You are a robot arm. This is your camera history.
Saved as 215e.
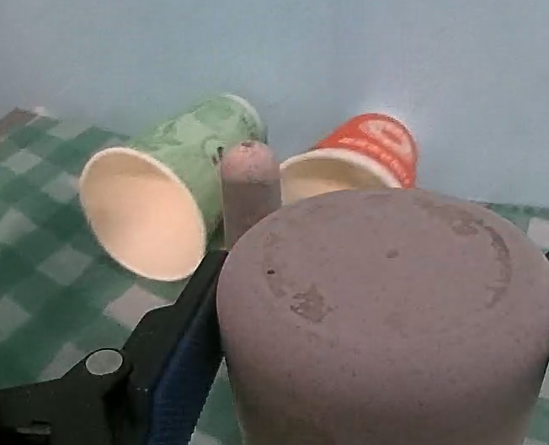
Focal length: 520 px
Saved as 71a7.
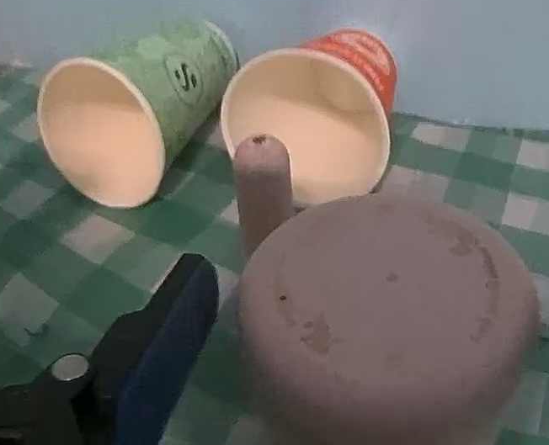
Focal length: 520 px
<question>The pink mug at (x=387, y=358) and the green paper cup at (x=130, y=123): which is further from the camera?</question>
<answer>the green paper cup</answer>
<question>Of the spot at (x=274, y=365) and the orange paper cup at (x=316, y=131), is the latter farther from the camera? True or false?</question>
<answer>true</answer>
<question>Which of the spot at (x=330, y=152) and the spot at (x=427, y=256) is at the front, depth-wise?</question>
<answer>the spot at (x=427, y=256)</answer>
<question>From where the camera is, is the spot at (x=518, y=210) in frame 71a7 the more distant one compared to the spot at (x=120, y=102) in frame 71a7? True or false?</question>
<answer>false</answer>
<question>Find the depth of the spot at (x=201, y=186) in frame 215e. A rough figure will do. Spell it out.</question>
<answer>twenty-nine centimetres</answer>
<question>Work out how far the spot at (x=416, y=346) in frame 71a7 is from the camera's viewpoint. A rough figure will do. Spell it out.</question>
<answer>ten centimetres</answer>
